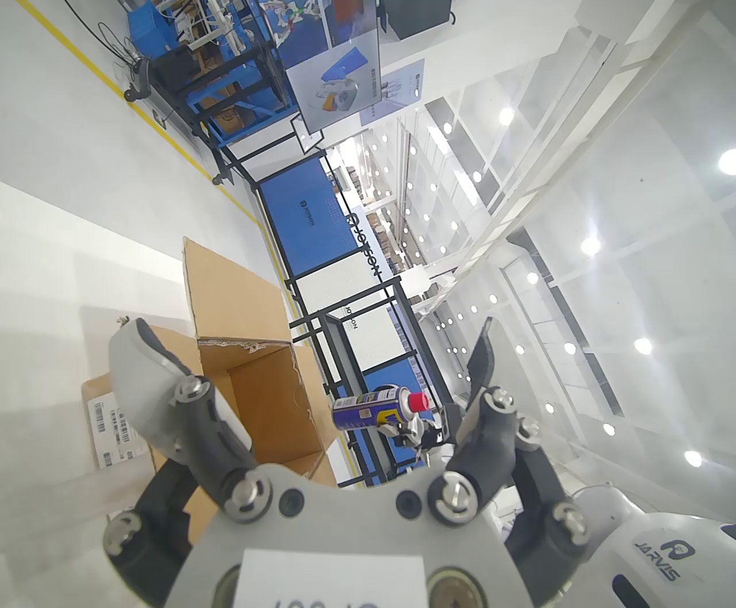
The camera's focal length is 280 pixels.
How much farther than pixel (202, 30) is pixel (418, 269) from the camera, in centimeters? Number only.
346
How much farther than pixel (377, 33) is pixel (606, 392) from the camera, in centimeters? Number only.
259
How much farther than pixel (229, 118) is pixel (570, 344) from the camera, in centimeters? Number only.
199
